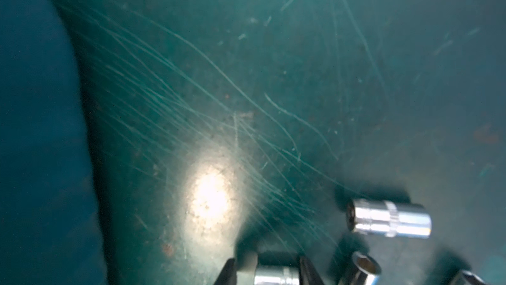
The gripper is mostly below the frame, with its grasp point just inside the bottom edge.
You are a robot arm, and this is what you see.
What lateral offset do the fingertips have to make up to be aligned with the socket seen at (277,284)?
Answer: right: 0.6 cm
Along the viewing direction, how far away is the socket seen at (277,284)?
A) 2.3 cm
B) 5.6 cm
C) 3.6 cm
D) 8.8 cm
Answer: D)
